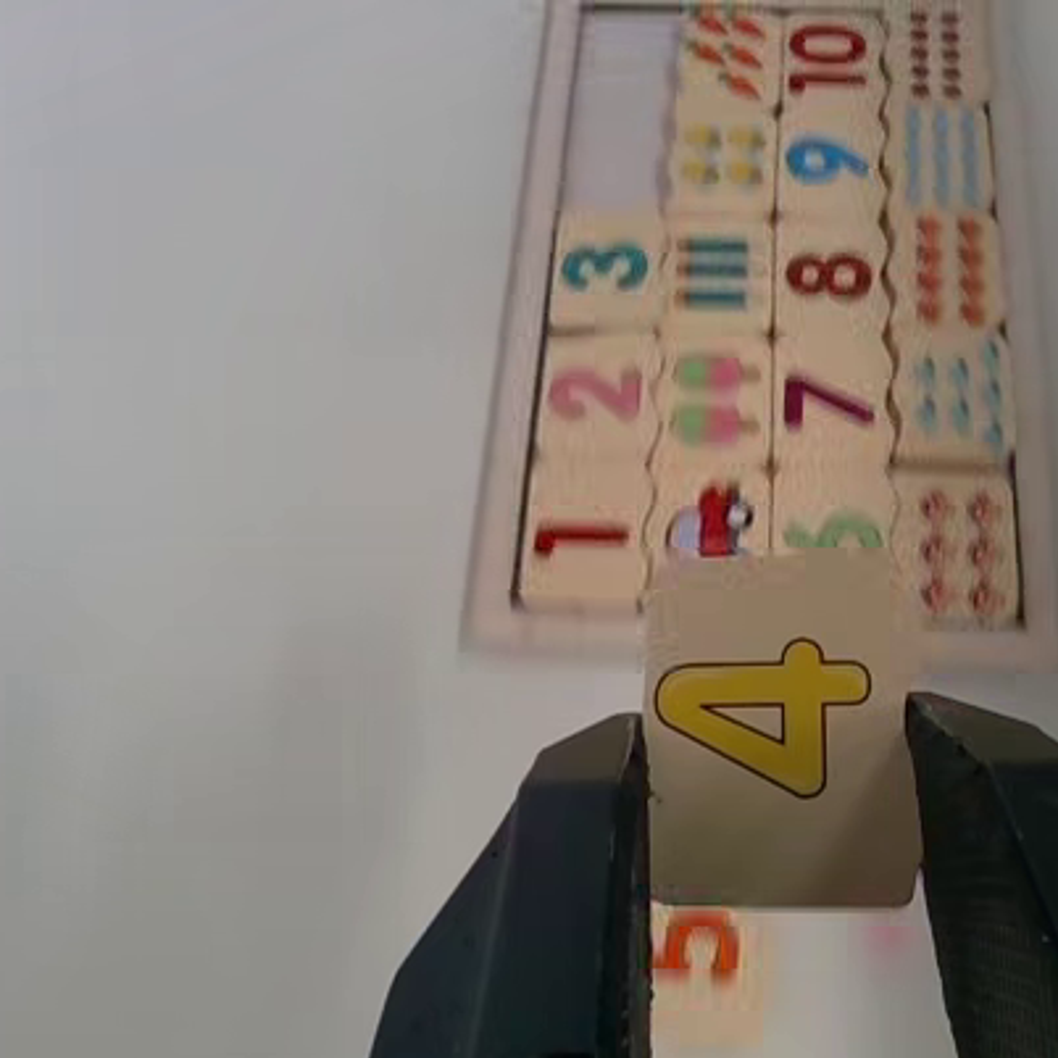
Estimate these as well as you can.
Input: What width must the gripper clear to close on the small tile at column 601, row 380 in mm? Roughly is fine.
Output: About 27 mm.
